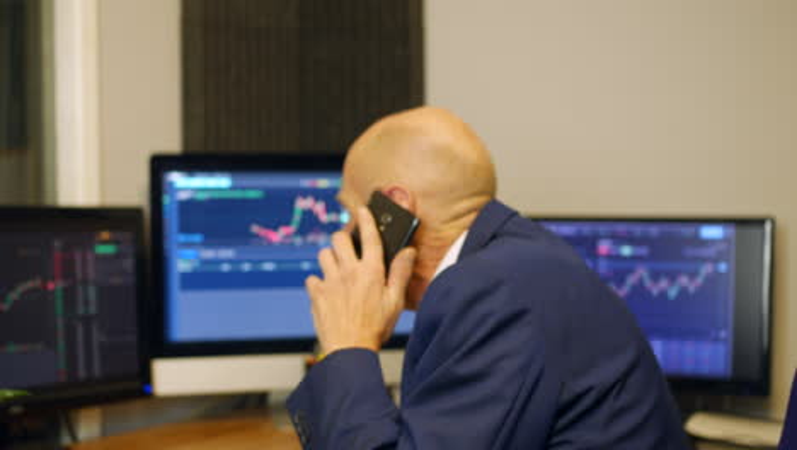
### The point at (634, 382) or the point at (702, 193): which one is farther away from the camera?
The point at (702, 193)

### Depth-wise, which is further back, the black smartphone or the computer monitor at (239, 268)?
The computer monitor

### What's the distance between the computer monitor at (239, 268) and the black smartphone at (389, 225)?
~0.7m

